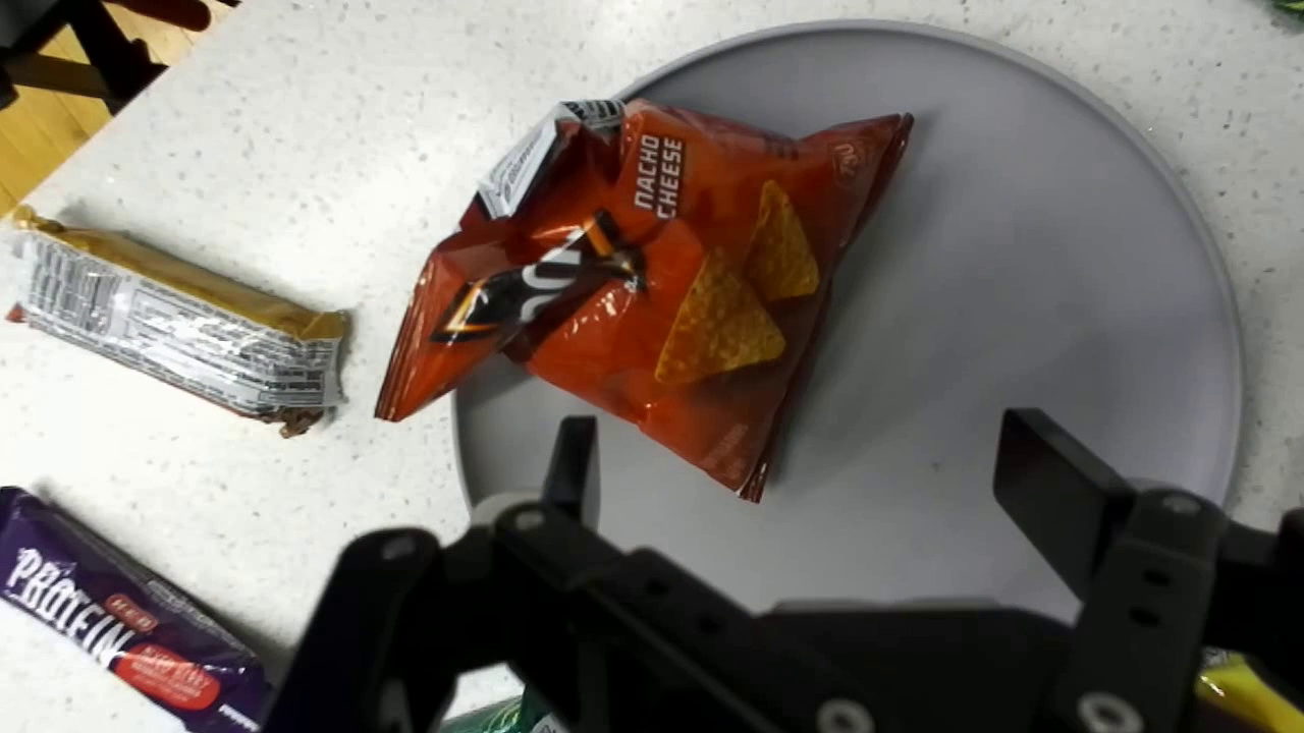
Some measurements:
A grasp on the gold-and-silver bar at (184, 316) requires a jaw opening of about 4 centimetres.
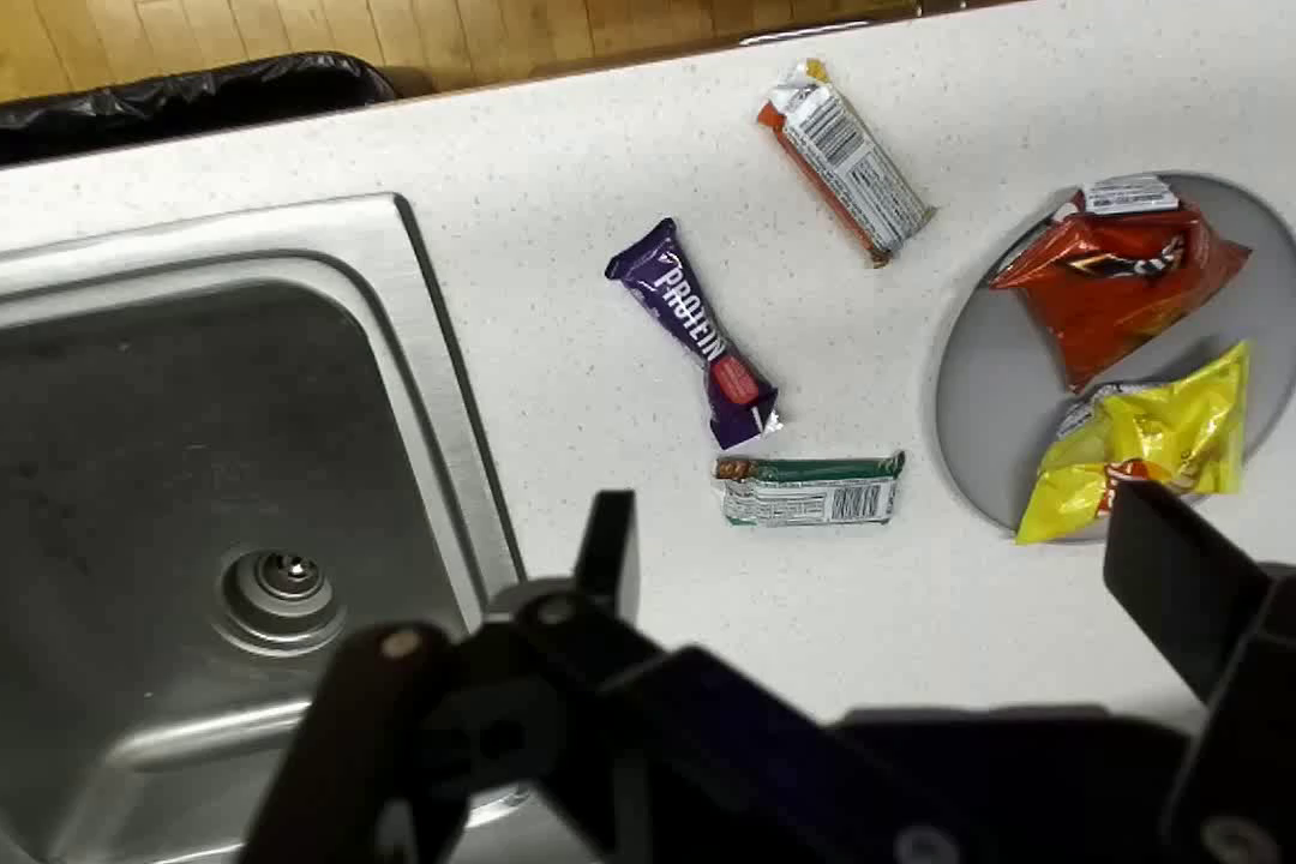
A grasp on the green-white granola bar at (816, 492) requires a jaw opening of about 5 centimetres.
